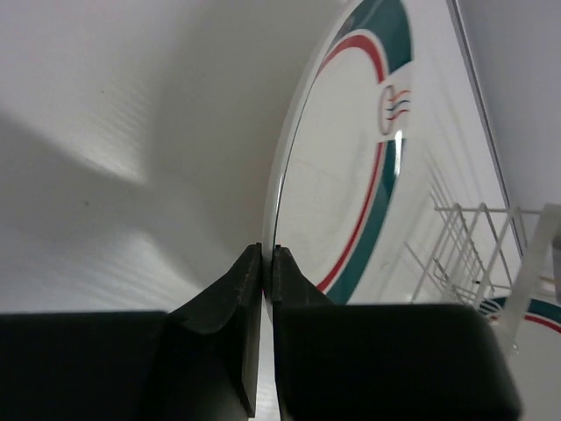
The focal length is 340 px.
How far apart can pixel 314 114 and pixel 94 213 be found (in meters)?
0.13

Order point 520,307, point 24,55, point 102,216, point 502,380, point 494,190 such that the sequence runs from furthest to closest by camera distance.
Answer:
1. point 494,190
2. point 520,307
3. point 102,216
4. point 24,55
5. point 502,380

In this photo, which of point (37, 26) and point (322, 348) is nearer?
point (322, 348)

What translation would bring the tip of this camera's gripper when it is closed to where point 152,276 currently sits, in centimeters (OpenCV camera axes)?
(-5.7, 1.4, 1.7)

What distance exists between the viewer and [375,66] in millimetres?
228

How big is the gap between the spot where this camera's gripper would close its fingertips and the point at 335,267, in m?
0.12

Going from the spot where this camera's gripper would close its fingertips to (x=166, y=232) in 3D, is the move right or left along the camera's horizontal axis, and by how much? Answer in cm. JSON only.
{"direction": "left", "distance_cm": 5.0}

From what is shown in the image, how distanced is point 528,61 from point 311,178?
0.34 m

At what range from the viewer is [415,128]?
1.007 ft

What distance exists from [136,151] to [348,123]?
14.3cm

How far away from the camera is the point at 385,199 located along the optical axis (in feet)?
0.97

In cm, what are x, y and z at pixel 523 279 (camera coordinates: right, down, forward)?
(19.0, 5.4, 26.9)

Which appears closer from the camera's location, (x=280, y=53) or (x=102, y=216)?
(x=102, y=216)

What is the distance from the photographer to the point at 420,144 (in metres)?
0.32

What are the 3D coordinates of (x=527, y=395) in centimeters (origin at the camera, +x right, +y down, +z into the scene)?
(29.5, 22.4, 41.3)

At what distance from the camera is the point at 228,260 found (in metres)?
0.19

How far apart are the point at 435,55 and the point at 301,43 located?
0.559 feet

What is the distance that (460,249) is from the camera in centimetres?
44.9

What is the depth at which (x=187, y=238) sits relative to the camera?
0.17 m

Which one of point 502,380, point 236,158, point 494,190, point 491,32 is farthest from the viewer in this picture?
point 494,190

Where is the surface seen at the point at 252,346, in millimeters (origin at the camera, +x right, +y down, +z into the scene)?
(-8, 37, 93)

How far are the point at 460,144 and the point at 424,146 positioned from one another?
0.09m

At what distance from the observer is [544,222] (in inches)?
11.01

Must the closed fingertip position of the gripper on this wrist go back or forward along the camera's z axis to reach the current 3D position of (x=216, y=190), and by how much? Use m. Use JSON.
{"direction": "forward", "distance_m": 0.030}

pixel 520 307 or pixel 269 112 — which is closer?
pixel 269 112

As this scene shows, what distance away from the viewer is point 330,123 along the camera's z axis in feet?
0.73

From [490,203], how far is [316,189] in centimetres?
39.1
